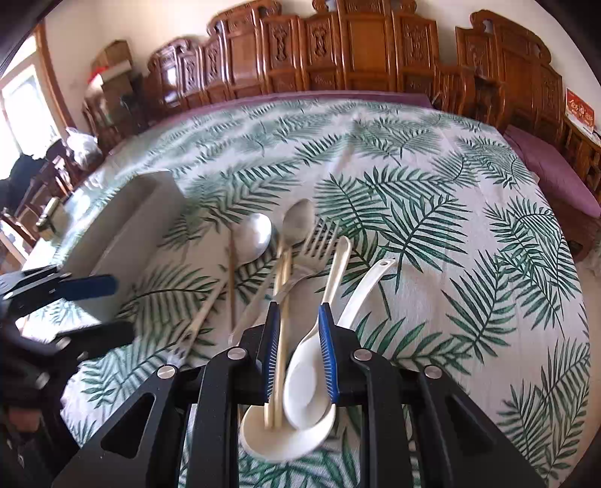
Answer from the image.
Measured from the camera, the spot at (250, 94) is 111.8 cm away.
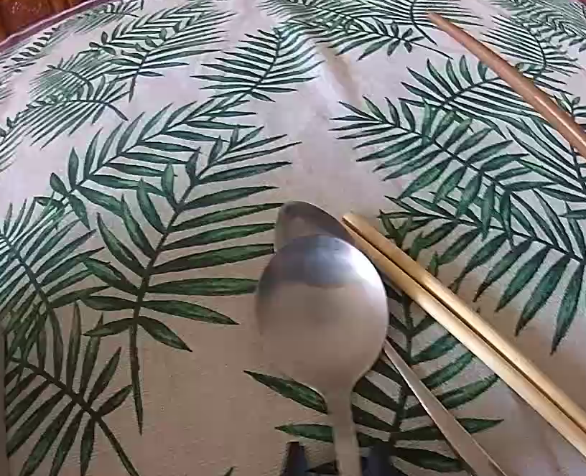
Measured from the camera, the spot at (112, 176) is 21.4 cm away.
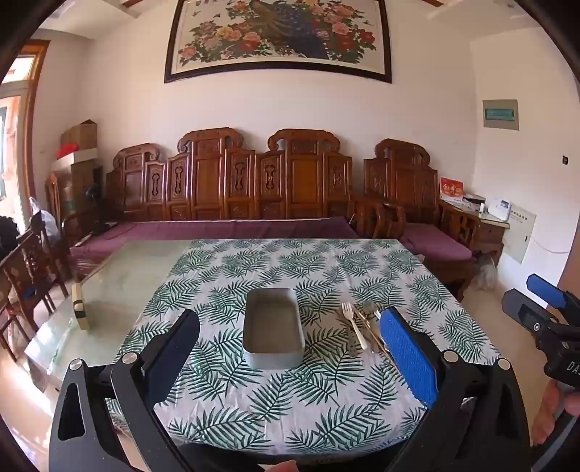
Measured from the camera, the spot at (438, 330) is 46.8 cm away.
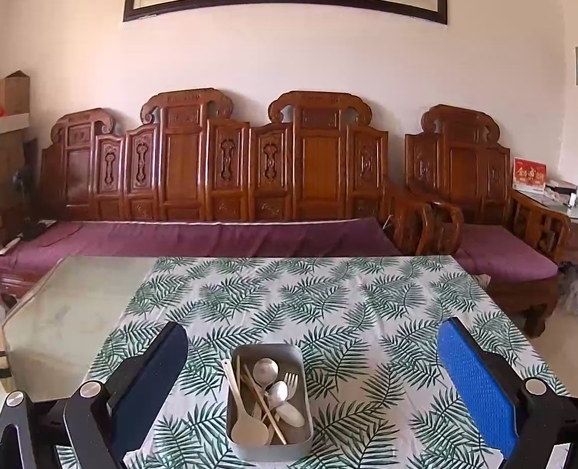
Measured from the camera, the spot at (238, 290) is 78.4 cm away.
